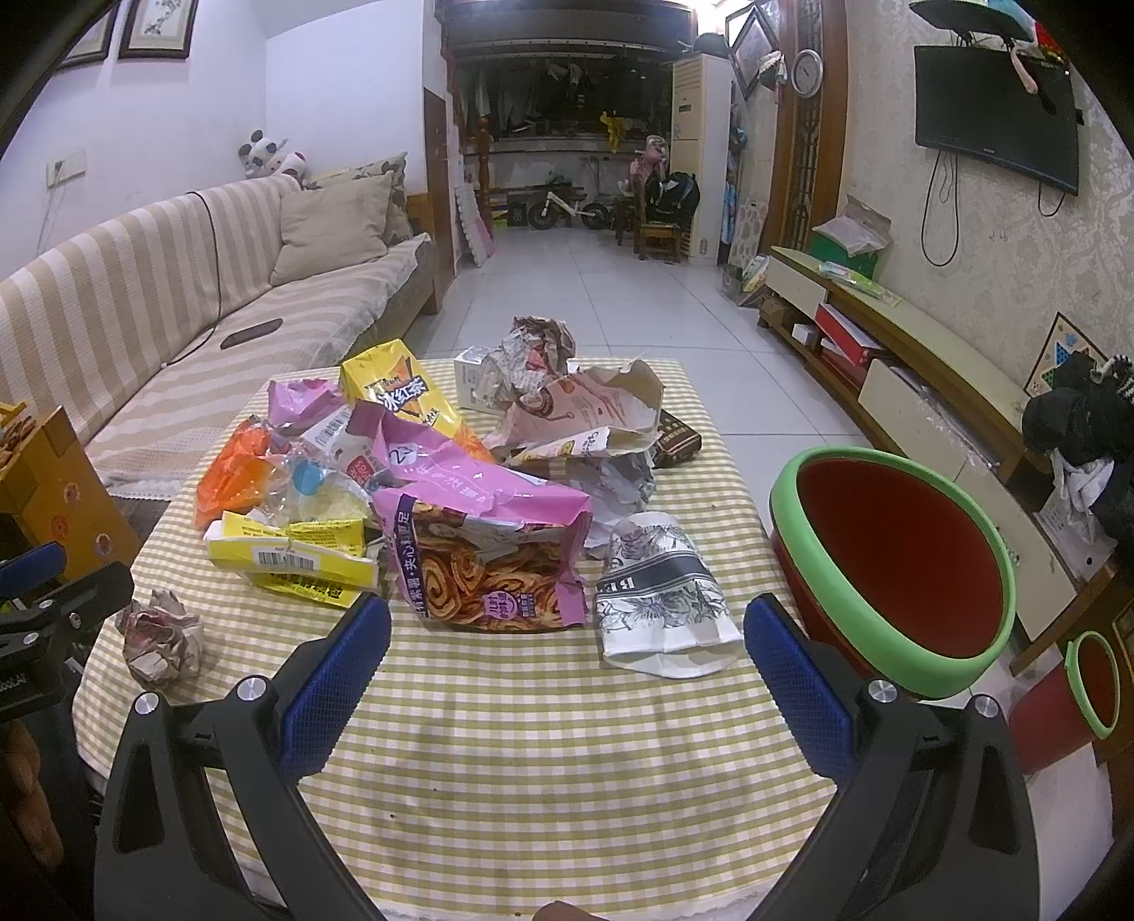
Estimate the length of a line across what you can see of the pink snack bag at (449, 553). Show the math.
Real size ~ 9.2 cm
Edges: (423, 616), (489, 463)
Size in pixels = sqrt((489 - 423)**2 + (616 - 463)**2) = 167 px
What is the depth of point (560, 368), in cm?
32.1
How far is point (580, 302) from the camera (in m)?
2.062
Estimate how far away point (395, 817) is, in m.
0.154
